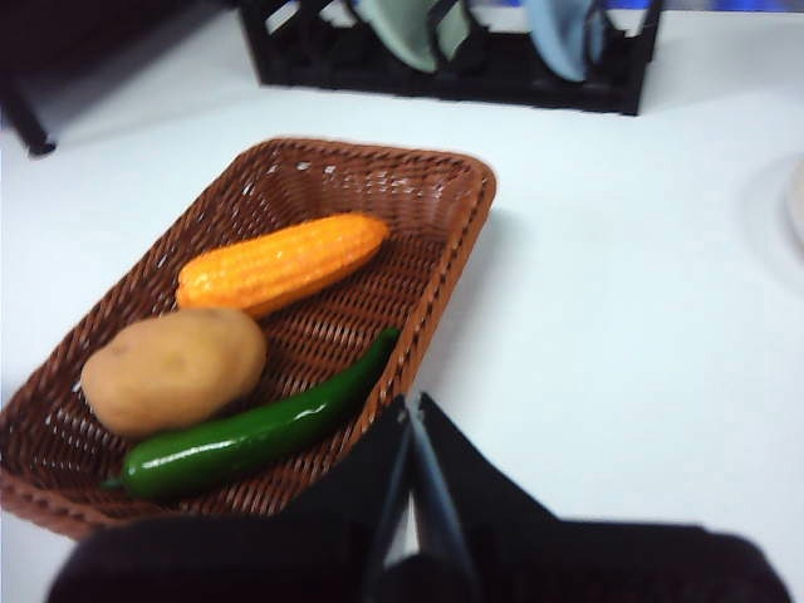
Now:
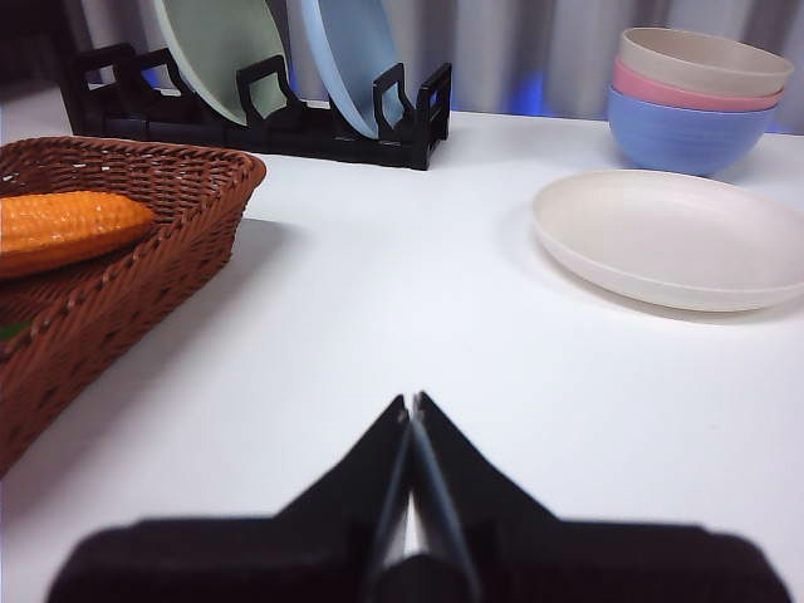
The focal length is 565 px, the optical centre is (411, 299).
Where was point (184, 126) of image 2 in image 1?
[368, 74]
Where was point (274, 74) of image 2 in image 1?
[459, 1]
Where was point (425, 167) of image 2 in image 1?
[636, 110]
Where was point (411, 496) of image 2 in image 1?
on the gripper
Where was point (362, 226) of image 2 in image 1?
[580, 208]
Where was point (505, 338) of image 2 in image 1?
[771, 376]
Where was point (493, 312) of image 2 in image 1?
[751, 337]
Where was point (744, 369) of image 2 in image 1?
out of view
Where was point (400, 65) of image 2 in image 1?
out of view
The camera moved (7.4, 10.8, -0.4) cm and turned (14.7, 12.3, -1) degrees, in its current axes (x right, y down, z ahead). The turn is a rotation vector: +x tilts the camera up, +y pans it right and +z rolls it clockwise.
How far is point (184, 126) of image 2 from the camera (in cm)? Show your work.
Same point in image 1: (368, 74)
Lens distortion: small
Without the rotation = (368, 74) rotated by (-14.7, -12.3, 1) degrees = (251, 223)
Disparity in y = 223 - 126 = 97 px
Pixels from centre = 223 - 299 = -76 px
Depth = (focal length × move down - pixels from centre × move ahead) / disparity = (565 × 10.8 - (-76) × (-0.4)) / 97 = (6102 - 30.4) / 97 = 6071.6 / 97 = 62.6 cm
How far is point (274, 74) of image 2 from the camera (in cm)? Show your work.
Same point in image 1: (459, 1)
Lens distortion: small
Without the rotation = (459, 1) rotated by (-14.7, -12.3, 1) degrees = (341, 167)
Disparity in y = 167 - 74 = 93 px
Pixels from centre = 167 - 299 = -132 px
Depth = (focal length × move down - pixels from centre × move ahead) / disparity = (565 × 10.8 - (-132) × (-0.4)) / 93 = (6102 - 52.8) / 93 = 6049.2 / 93 = 65.0 cm
